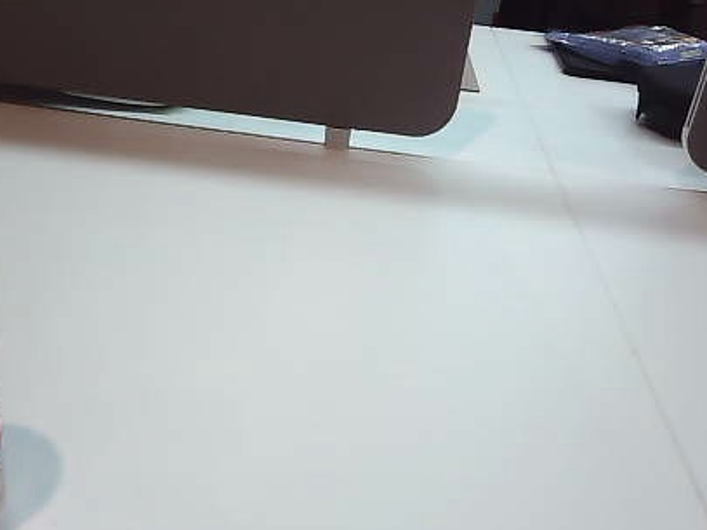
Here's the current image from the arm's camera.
> Please determine how far apart pixel (113,303) and pixel (362,397) are. (Unit: centimetres) Answer in a sentence.
The distance is about 15.9 cm.
> Which is the more faraway one, pixel (212,400) or pixel (238,299)? Answer in a sentence.
Pixel (238,299) is deeper.
> Please report the distance between the lens and pixel (54,320). (Unit: centimetres) Tell me briefly.
Looks like 42.9 cm.
> What's the range from the camera to pixel (113,303), in centimetres? Answer in a sentence.
I'd say 45.3 cm.
